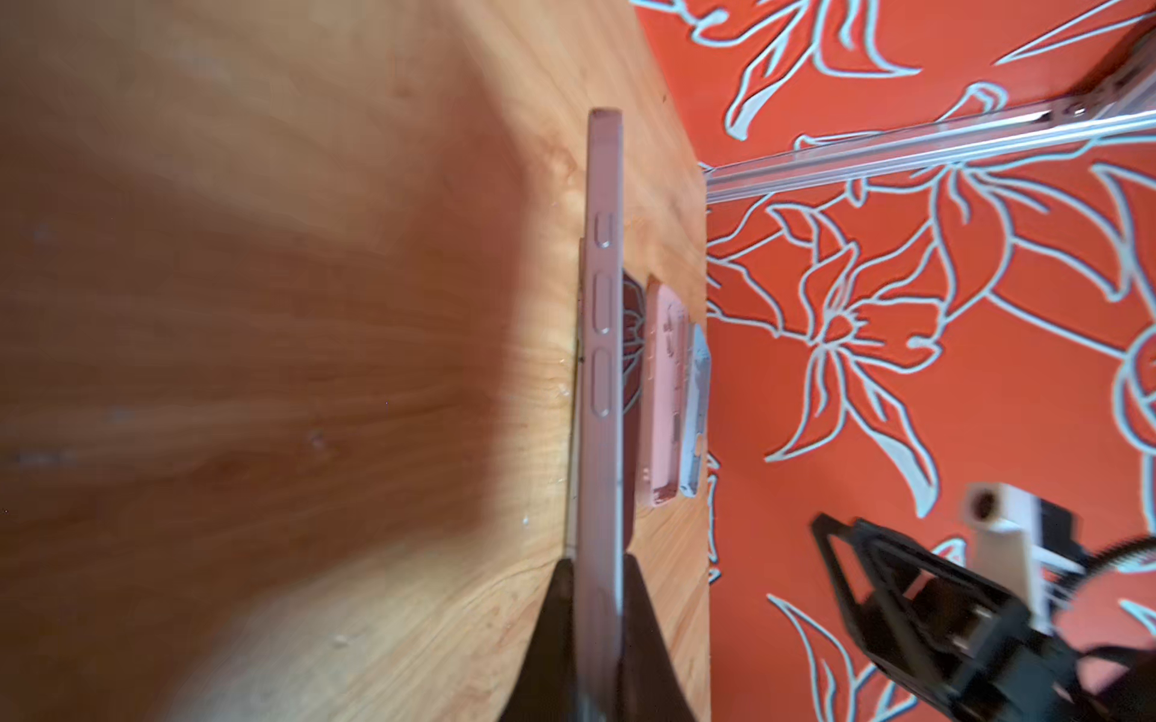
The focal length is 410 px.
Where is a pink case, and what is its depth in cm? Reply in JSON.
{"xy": [664, 357], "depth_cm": 31.9}
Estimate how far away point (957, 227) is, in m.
0.470
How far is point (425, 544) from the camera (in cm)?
11.5
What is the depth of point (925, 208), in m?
0.485
